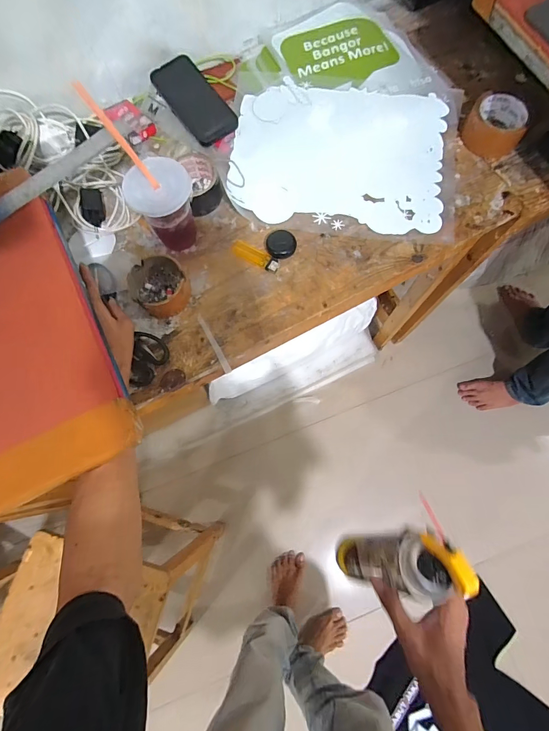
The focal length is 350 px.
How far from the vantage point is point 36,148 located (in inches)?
21.22

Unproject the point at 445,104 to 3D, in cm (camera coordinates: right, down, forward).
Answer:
(29.2, -44.7, 58.9)

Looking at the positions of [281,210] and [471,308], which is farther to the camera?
[471,308]

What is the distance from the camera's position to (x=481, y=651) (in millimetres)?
1019

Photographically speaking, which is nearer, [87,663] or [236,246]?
[87,663]

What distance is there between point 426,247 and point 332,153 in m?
0.230

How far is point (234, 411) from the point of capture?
1145 mm

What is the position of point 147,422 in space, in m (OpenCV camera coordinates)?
(-0.387, 0.174, 1.050)

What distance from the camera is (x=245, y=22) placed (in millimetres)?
635

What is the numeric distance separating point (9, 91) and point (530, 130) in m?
0.839

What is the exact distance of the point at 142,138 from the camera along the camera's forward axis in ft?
1.996

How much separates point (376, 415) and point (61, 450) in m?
0.984

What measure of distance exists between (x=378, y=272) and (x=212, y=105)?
1.336ft

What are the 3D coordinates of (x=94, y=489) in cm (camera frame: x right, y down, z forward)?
(-18.7, 12.8, 35.8)

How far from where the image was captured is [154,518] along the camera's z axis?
993mm

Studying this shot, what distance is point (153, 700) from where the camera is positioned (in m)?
0.926

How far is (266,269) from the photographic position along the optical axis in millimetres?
546

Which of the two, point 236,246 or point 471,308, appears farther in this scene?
point 471,308

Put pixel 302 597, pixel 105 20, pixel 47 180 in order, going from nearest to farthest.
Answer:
pixel 47 180 < pixel 105 20 < pixel 302 597

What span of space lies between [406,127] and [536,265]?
966mm

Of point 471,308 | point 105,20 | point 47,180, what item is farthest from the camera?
point 471,308

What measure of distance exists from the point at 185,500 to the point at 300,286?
870 mm

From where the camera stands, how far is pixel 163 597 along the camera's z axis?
2.124ft
